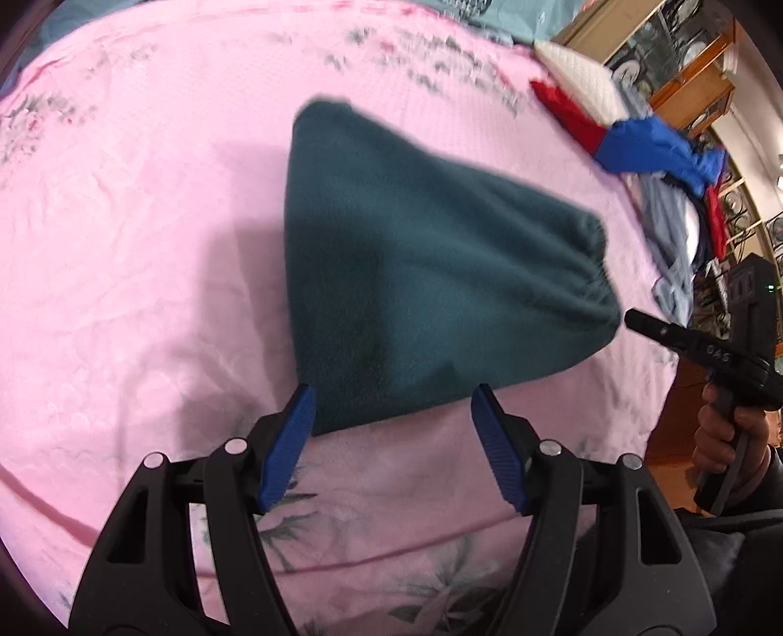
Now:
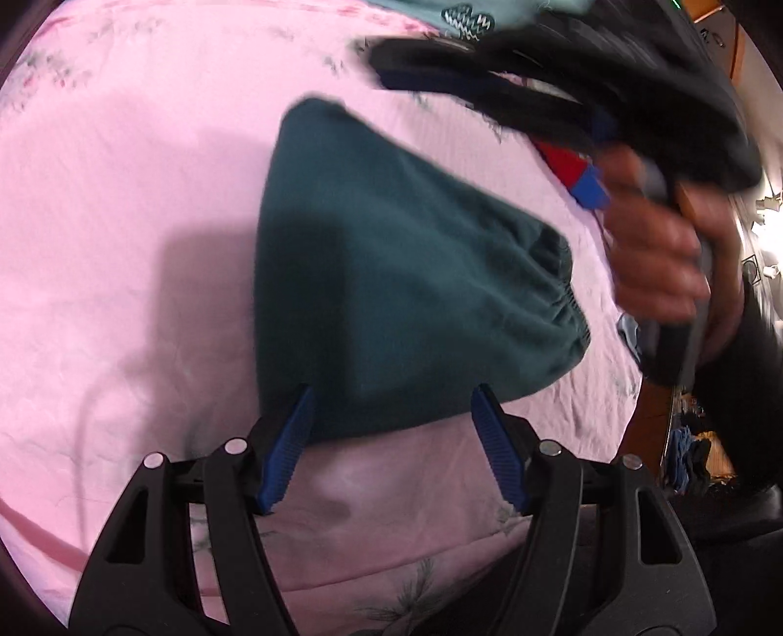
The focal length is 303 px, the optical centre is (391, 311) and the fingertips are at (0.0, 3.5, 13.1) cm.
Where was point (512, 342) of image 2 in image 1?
[540, 325]
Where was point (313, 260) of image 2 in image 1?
[337, 256]
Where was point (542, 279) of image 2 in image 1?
[572, 263]
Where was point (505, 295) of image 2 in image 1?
[532, 281]
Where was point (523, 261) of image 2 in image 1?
[551, 246]
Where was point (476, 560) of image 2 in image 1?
[516, 536]
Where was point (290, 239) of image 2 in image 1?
[313, 241]
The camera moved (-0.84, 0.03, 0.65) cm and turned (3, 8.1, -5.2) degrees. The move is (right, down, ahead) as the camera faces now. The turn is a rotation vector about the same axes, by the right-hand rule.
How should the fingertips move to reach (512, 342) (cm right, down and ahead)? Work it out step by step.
In image 1: (540, 325)
Lens distortion: too large to triangulate
Estimated depth ≈ 18.2 cm
Right of the camera ≈ 7.7 cm
Down from the camera ≈ 2.0 cm
From the fingertips = (right, down, depth) - fingertips = (7.7, 2.0, 18.2) - (0.0, 3.5, 13.1) = (7.7, -1.5, 5.1) cm
Between the fingers? no
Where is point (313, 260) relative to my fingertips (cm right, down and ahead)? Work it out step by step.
In image 1: (337, 256)
Lens distortion: too large to triangulate
Estimated depth ≈ 14.6 cm
Right of the camera ≈ -3.9 cm
Down from the camera ≈ -2.6 cm
From the fingertips = (right, down, depth) - fingertips = (-3.9, -2.6, 14.6) - (0.0, 3.5, 13.1) = (-3.9, -6.1, 1.5) cm
Between the fingers? no
